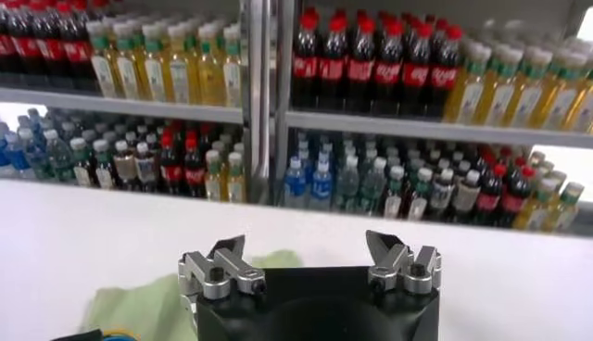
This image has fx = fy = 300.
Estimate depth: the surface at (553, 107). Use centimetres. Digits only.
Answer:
77.0
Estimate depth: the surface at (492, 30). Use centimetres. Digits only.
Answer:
101.2
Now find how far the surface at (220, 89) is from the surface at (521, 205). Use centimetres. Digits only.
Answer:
92.3
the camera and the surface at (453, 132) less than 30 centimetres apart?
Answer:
No.
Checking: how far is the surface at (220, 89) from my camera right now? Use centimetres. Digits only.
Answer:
84.0
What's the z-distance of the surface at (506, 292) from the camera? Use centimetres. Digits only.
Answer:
25.8
